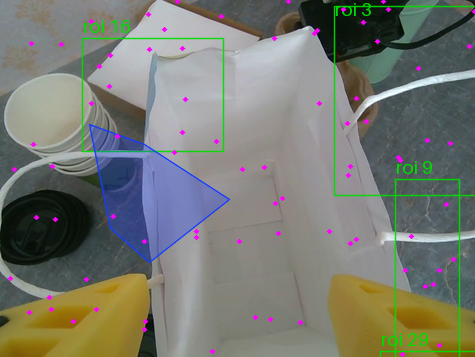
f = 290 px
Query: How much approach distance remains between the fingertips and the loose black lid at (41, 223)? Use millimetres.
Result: Around 240 mm.
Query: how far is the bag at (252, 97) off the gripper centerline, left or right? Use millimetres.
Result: 11 mm right.
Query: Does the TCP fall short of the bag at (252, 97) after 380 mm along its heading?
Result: No.
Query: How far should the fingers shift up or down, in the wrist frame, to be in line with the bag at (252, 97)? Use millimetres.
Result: 29 mm up.
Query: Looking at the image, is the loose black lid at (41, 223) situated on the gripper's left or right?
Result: Left.
